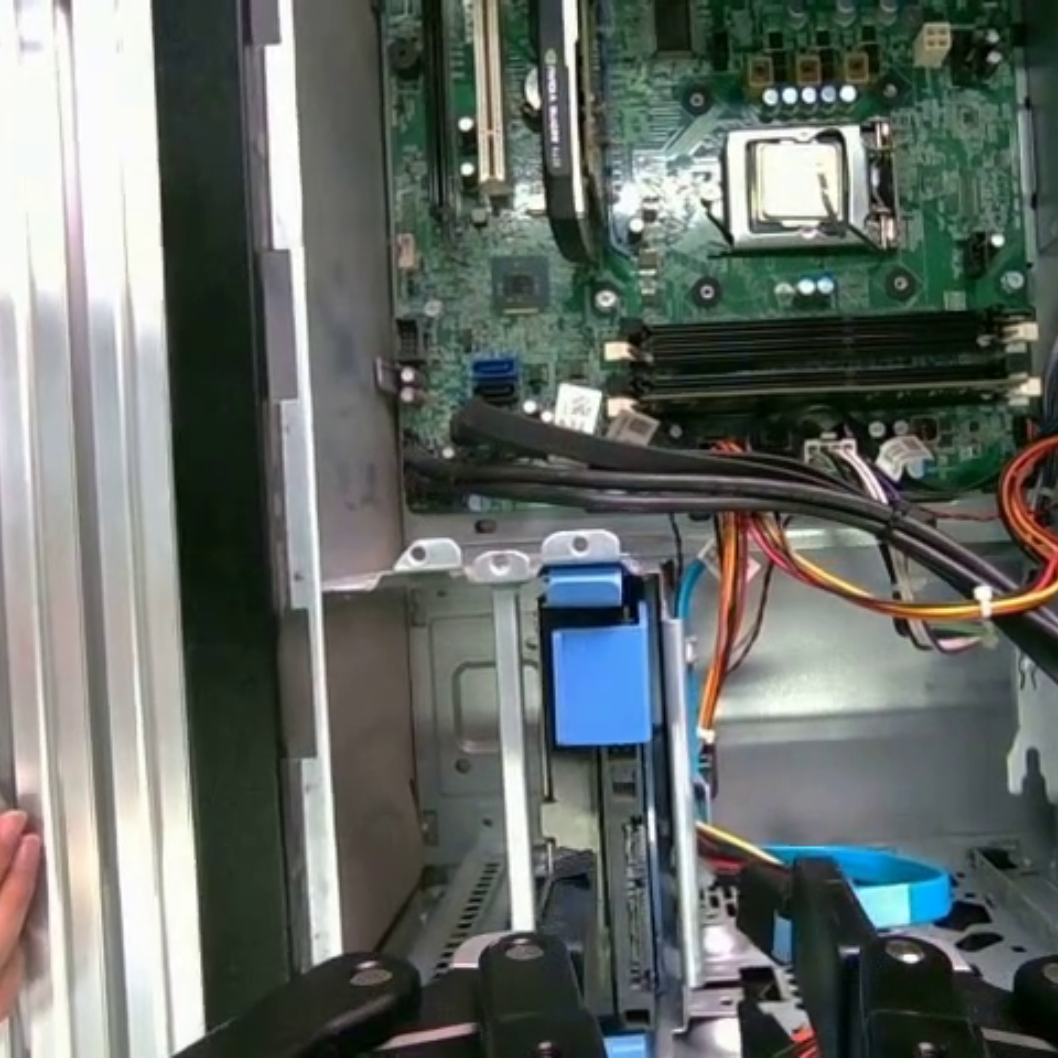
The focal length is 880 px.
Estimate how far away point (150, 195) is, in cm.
35.2
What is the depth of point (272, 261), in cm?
18.2
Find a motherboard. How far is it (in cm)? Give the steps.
Location: (695, 221)
Edge pixels: (393, 245), (1026, 245)
Apparent size = 1026 − 393 = 633 px
Physical size ≈ 24.4 cm
Depth = focal length × physical size / apparent size = 880 × 24.4 / 633 = 33.9 cm
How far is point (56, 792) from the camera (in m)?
0.351
